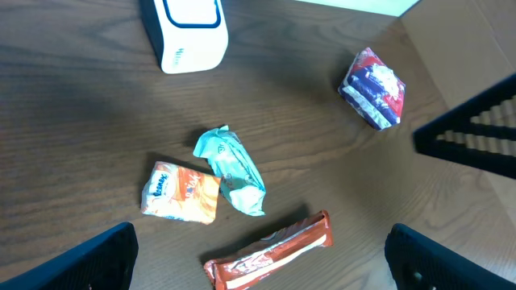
**Question:** To reach the orange packet at (180, 194) from the image centre, should the gripper move towards or away from the image's left edge?
1) towards
2) away from
**Answer:** 1)

**Question:** Viewing this photo on a small screen that starts at the top and scrolls down, which of the orange packet at (180, 194) or the white barcode scanner comes into view first?
1) the white barcode scanner
2) the orange packet
**Answer:** 1)

